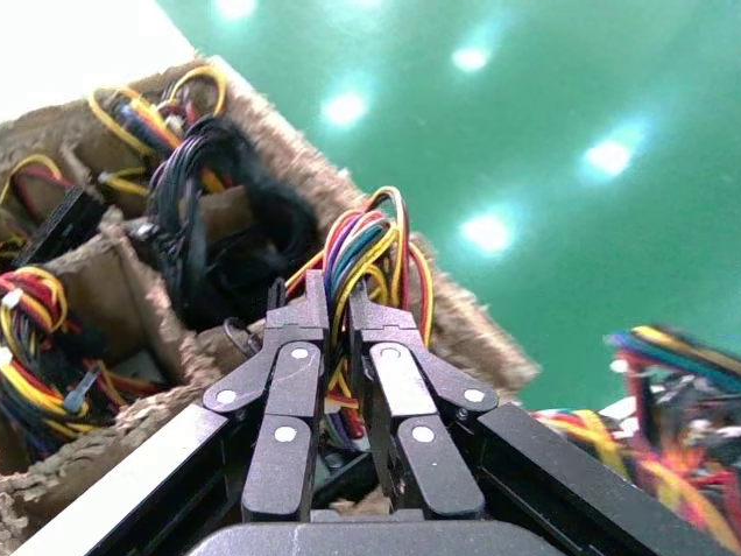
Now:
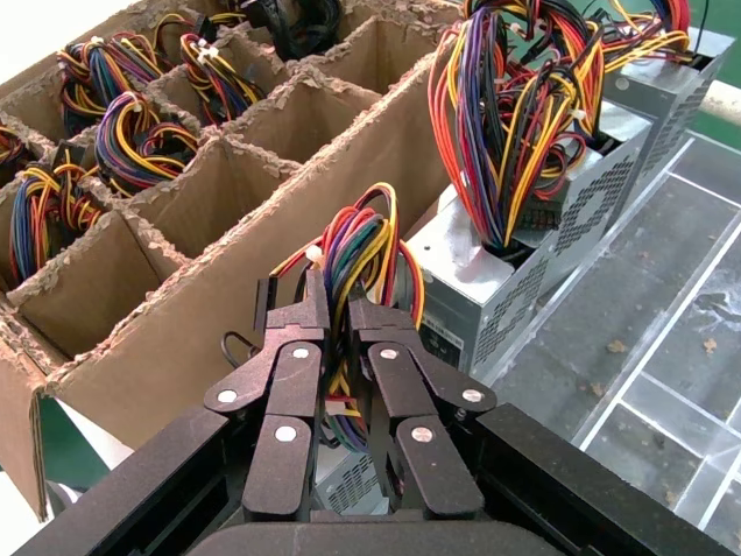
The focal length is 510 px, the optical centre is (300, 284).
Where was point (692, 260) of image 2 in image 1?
out of view
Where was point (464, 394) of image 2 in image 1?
on the gripper
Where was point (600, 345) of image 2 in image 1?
out of view
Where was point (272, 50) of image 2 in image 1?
[169, 303]
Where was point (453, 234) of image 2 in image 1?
out of view
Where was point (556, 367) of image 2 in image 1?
out of view
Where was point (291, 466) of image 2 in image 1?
on the gripper
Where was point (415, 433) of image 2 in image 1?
on the gripper
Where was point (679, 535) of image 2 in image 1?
on the gripper
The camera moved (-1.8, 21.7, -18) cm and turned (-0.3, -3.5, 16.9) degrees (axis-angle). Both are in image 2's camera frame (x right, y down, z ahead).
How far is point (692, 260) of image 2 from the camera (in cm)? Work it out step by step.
Same point in image 1: out of view, so can't triangulate
Estimated depth ≈ 44.5 cm
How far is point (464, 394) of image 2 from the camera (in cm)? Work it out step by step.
Same point in image 1: it moves with the camera, so can't triangulate
Estimated depth ≈ 10.2 cm
